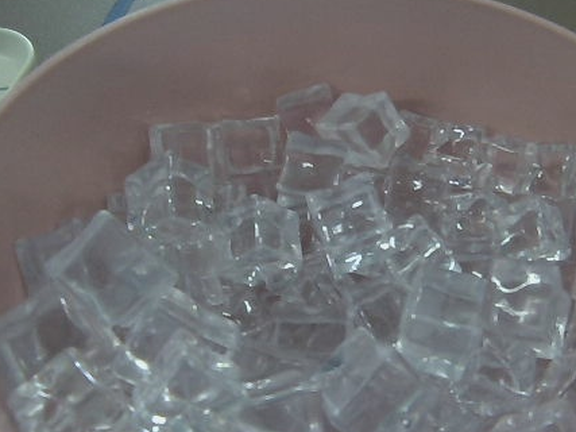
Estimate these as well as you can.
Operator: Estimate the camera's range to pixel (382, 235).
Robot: roughly 204mm
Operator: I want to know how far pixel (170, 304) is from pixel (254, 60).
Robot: roughly 103mm
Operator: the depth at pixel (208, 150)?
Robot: roughly 228mm
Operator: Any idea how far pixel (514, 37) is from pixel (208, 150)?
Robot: roughly 117mm
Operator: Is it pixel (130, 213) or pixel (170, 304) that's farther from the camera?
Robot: pixel (130, 213)
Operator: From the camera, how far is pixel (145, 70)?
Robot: roughly 217mm
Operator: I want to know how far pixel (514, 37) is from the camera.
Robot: roughly 221mm
